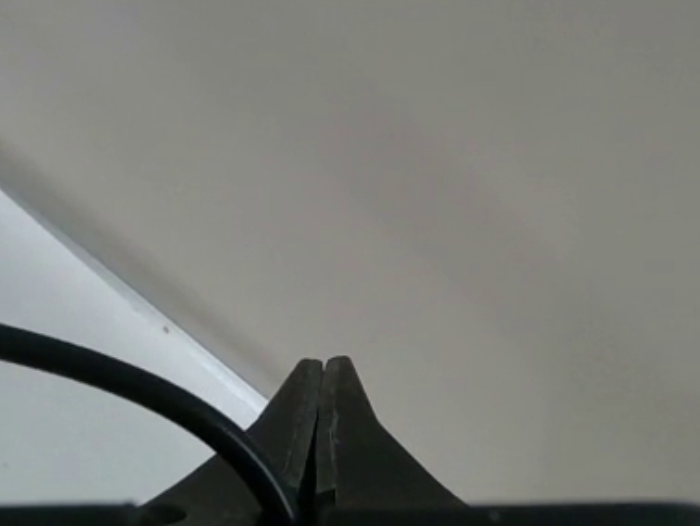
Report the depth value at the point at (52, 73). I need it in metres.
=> 0.519 meters.
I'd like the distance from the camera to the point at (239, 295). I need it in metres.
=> 0.595 meters.
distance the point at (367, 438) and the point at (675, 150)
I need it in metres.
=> 0.349 meters.
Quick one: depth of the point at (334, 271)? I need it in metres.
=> 0.539 meters.
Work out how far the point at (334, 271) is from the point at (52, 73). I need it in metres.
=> 0.244 meters.
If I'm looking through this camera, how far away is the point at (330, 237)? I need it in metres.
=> 0.519 meters.
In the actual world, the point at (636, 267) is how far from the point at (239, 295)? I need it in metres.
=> 0.305 meters.
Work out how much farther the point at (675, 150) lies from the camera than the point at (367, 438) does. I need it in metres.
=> 0.292 meters.
